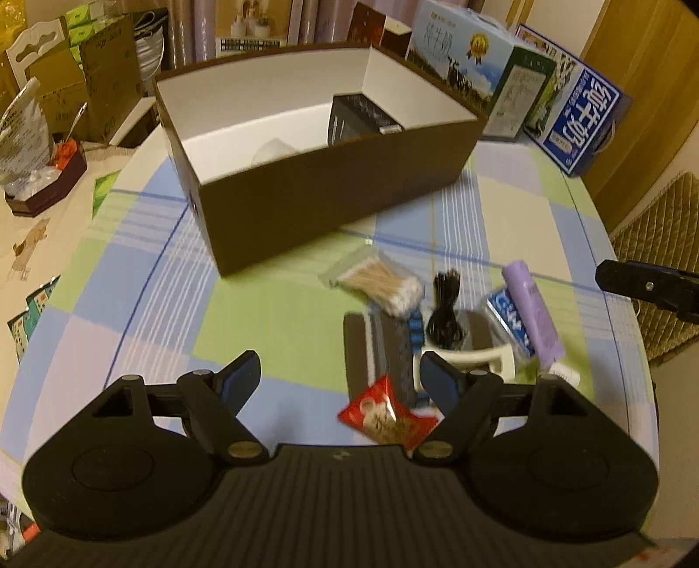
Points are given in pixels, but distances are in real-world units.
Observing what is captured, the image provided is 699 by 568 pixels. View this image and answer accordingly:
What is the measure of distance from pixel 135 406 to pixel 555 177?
0.68 metres

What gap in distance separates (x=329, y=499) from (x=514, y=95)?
59.0 centimetres

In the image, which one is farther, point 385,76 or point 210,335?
point 385,76

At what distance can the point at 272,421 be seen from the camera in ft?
0.77

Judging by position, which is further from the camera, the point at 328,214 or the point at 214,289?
the point at 328,214

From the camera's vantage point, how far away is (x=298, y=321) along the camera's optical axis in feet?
0.94

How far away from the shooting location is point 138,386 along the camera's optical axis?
81 mm

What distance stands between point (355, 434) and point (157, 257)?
25.3 cm

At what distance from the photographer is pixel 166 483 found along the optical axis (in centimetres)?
4.5

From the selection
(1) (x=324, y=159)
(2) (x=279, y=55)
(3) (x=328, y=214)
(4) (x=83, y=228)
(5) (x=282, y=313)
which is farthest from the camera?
(4) (x=83, y=228)

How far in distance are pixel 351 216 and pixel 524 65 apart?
388 millimetres

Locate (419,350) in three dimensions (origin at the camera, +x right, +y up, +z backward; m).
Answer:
(0.066, -0.062, -0.265)

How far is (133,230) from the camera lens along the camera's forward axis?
307 millimetres

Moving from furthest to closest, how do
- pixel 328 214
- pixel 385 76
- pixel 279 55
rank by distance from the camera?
pixel 385 76
pixel 279 55
pixel 328 214

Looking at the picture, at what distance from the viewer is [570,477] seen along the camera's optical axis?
42 millimetres

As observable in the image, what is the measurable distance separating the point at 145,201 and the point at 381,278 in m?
0.29

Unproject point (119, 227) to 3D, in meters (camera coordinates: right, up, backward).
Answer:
(-0.252, 0.057, -0.306)

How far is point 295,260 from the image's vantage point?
1.053ft

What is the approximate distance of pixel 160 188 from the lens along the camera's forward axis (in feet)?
1.13

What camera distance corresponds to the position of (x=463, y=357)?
0.780 ft

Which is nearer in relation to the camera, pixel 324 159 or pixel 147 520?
pixel 147 520

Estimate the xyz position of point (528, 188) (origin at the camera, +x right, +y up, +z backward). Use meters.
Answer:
(0.310, 0.146, -0.462)

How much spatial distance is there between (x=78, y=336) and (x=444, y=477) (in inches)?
12.83
